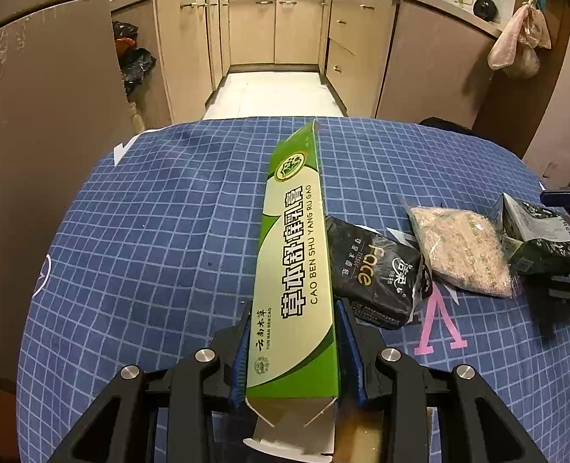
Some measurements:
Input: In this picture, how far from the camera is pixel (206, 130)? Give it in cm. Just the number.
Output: 24.3
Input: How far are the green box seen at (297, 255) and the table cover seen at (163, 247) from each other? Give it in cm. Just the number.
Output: 9.4
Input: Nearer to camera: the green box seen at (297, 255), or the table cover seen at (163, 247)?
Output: green box
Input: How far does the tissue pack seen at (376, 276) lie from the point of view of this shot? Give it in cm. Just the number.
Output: 11.7
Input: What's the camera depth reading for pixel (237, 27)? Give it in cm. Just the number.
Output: 167.6
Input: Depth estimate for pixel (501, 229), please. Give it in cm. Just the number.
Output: 13.6
